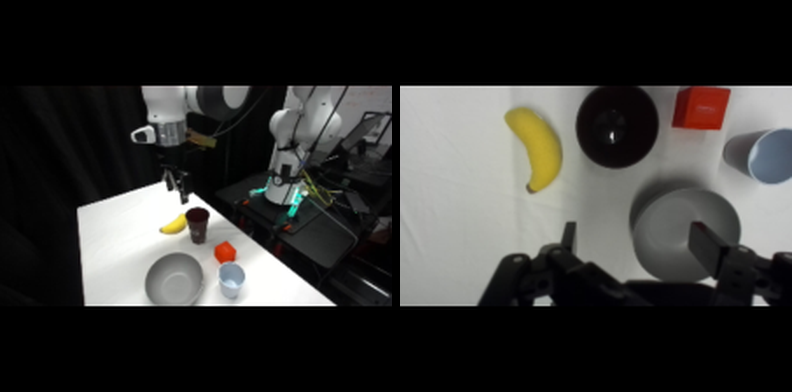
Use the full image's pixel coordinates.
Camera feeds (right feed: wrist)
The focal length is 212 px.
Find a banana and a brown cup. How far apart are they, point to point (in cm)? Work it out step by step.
Banana: pixel (539, 147), depth ≈ 33.1 cm
Brown cup: pixel (617, 126), depth ≈ 36.0 cm
Offset across the image ≈ 13.3 cm
Depth offset = 36.0 - 33.1 = 2.9 cm
Total distance = √(offset across the image² + depth offset²) = √(13.3² + 2.9²) = 13.6 cm
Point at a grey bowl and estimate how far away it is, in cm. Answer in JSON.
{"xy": [682, 233], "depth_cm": 41.8}
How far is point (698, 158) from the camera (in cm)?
37.9
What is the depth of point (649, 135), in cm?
26.1
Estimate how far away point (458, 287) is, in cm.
46.9
